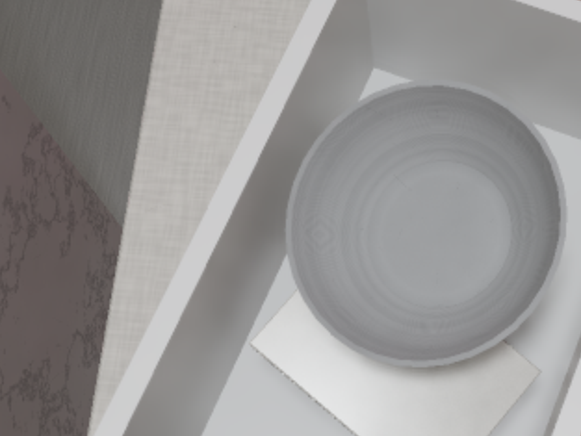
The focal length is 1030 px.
1. So how far away from us is the spot at (576, 208) in this picture, in m? A rough figure will do.
about 0.60 m
2. Which sits closer to the camera, the spot at (541, 117) or the spot at (503, 258), in this frame?
the spot at (503, 258)
3. Does the spot at (474, 245) appear deeper in the image than the spot at (570, 121)? Yes or no?
no
4. What's the range from the camera to the spot at (294, 62), in m? A rough figure will do.
about 0.52 m
